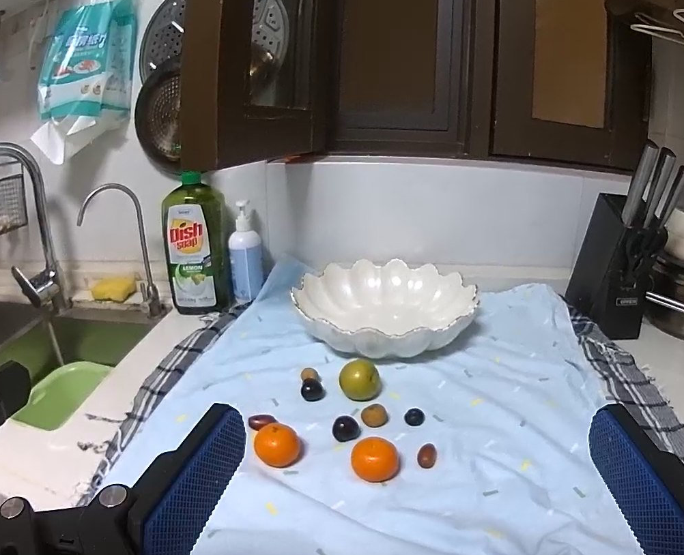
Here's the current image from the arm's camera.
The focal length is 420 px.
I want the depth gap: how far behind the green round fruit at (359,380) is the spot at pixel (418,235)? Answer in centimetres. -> around 28.3 cm
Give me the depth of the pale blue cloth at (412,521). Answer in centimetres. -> around 31.2 cm
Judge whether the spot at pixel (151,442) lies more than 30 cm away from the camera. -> yes
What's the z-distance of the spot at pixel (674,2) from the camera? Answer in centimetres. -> around 37.1 cm
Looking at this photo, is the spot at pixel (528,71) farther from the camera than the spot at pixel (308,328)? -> yes
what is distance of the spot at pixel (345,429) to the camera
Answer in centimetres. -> around 42.0 cm
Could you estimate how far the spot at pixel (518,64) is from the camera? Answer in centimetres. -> around 67.9 cm
